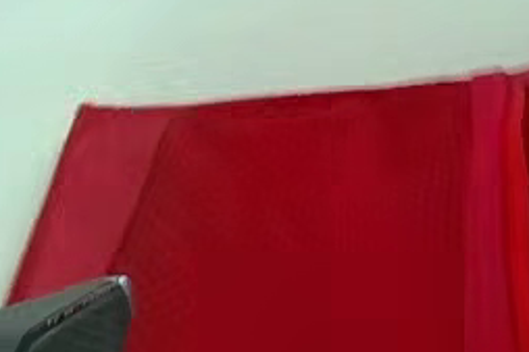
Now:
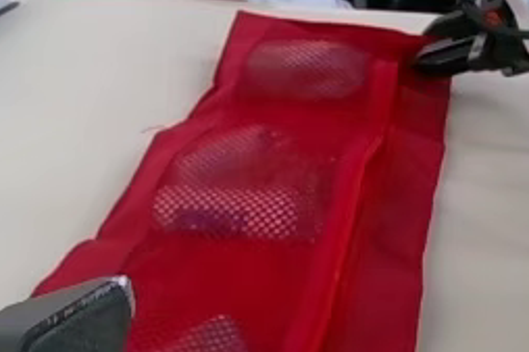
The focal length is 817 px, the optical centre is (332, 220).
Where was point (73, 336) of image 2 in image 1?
on the gripper
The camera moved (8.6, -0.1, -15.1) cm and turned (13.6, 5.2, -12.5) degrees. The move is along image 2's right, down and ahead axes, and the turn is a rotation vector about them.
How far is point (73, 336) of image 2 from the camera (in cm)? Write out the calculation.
In image 1: it moves with the camera, so can't triangulate
Depth by eye: about 8.3 cm
